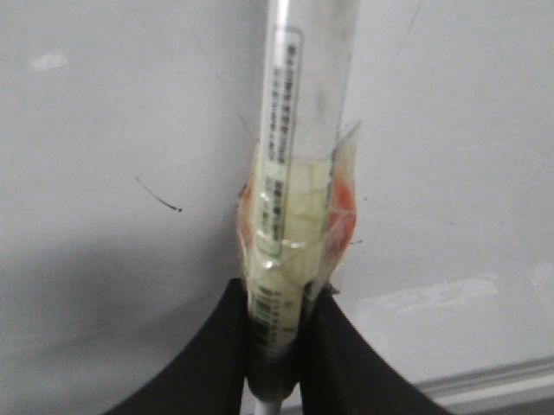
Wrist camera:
I want the one farther from the camera, the point at (277, 32) or the point at (57, 149).
point at (57, 149)
Which one is more distant from the lens: the point at (175, 73) or the point at (411, 254)?
point at (411, 254)
What is the depth value of the point at (197, 249)? Measure in cm. Roughly is fine. Just the number.
13
Compute the depth of the point at (176, 277) in camera coordinates. Measure in cm. Roughly is fine. Just the number.
13
Given 10 cm, is the point at (173, 303) nearer the camera than that? (yes/no)
No.
